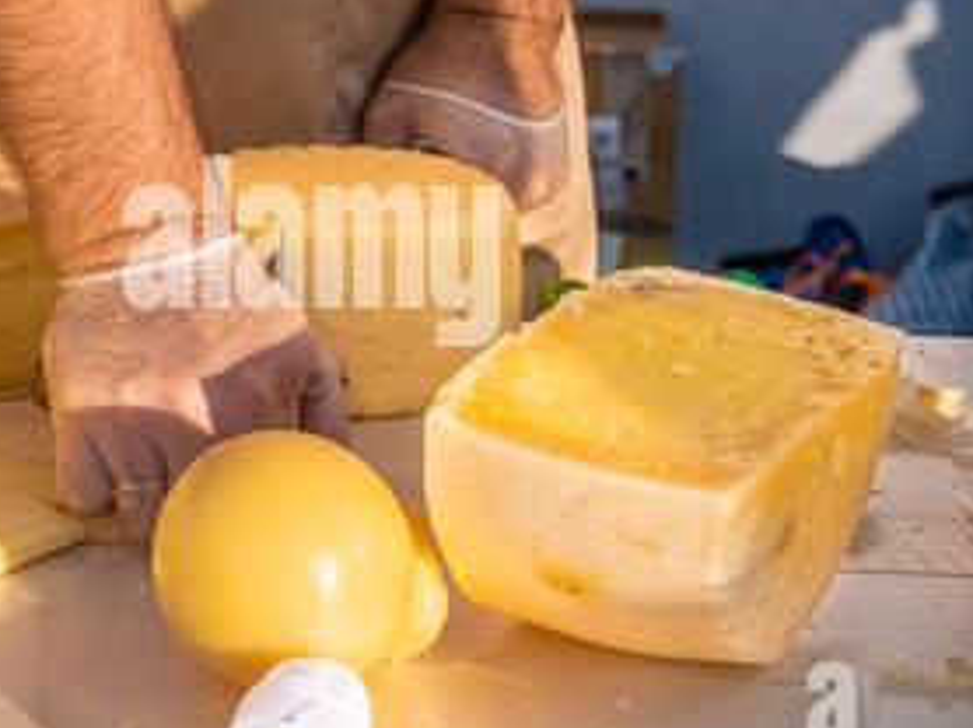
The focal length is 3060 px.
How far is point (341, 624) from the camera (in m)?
1.009
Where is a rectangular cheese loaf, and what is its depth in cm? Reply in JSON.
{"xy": [663, 463], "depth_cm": 103.0}
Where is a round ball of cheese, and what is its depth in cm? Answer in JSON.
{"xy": [292, 561], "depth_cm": 101.0}
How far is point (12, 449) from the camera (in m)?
1.225
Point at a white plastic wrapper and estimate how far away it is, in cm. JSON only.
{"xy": [299, 722], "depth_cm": 96.2}
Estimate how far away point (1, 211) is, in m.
1.280
